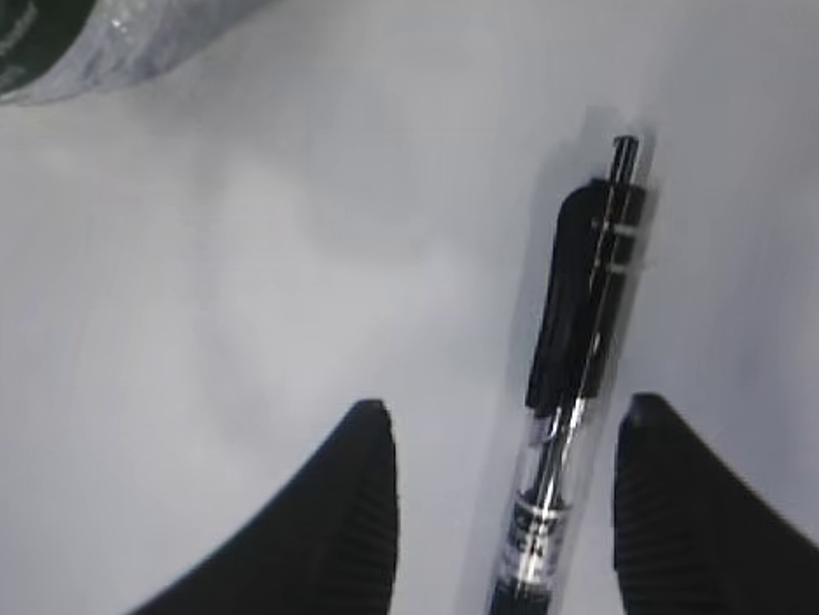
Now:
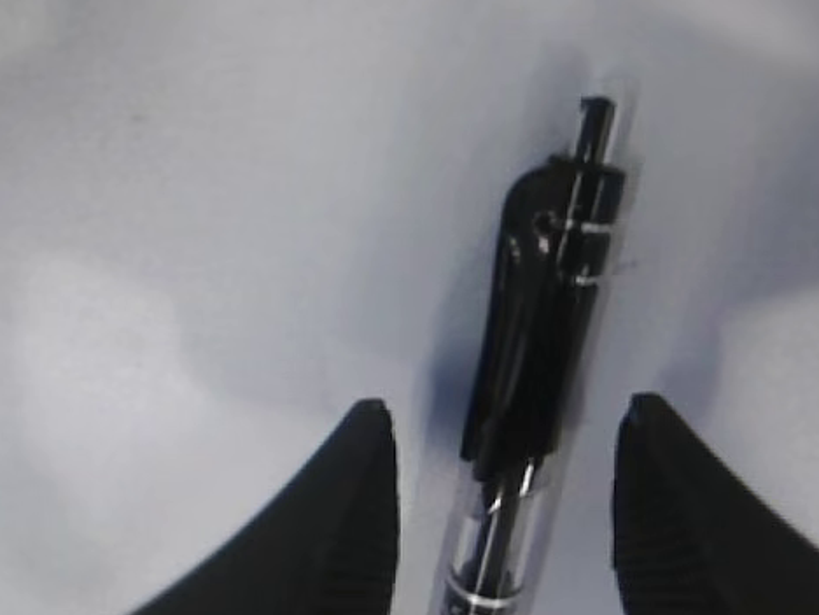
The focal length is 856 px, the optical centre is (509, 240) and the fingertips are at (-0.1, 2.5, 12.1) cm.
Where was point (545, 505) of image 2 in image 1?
[590, 446]
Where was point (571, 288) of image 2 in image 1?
[605, 273]
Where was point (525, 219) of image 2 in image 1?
[572, 223]
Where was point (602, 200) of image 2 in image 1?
[629, 209]
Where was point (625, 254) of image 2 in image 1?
[650, 253]
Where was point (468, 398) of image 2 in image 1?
[532, 359]
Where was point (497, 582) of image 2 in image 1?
[553, 497]
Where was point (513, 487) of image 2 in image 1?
[564, 421]
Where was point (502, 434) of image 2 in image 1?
[555, 384]
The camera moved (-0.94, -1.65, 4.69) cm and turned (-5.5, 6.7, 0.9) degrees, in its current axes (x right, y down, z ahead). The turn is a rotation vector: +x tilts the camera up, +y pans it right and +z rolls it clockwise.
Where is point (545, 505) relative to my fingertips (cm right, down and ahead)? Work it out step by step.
In image 1: (590, 446)
Lens distortion: small
Without the rotation = (590, 446) rotated by (5.5, -6.7, -0.9) degrees = (492, 360)
Shift in y = 360 - 505 = -145 px
Pixels from centre = 360 - 240 = 120 px
Depth = (focal length * move down - pixels from centre * move ahead) / shift = (856 * (-1.65) - 120 * 4.69) / (-145) = (-1412.4 - 562.8) / (-145) = -1975.2 / (-145) = 13.6 cm
Right of the camera = (x - centre x) * depth / focal length = (545 - 509) * 13.6 / 856 = 0.6 cm
Down from the camera = (y - centre y) * depth / focal length = (505 - 240) * 13.6 / 856 = 4.2 cm
From the fingertips = (right, down, depth) - fingertips = (0.6, 4.2, 13.6) - (-0.1, 2.5, 12.1) = (0.7, 1.7, 1.5) cm
Between the fingers? no
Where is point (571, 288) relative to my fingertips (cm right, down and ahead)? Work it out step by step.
In image 1: (605, 273)
Lens distortion: small
Without the rotation = (605, 273) rotated by (5.5, -6.7, -0.9) degrees = (504, 190)
Shift in y = 190 - 288 = -98 px
Pixels from centre = 190 - 240 = -50 px
Depth = (focal length * move down - pixels from centre * move ahead) / shift = (856 * (-1.65) - (-50) * 4.69) / (-98) = (-1412.4 - (-234.5)) / (-98) = -1177.9 / (-98) = 12.0 cm
Right of the camera = (x - centre x) * depth / focal length = (571 - 509) * 12.0 / 856 = 0.9 cm
Down from the camera = (y - centre y) * depth / focal length = (288 - 240) * 12.0 / 856 = 0.7 cm
From the fingertips = (right, down, depth) - fingertips = (0.9, 0.7, 12.0) - (-0.1, 2.5, 12.1) = (1.0, -1.8, -0.1) cm
Between the fingers? maybe
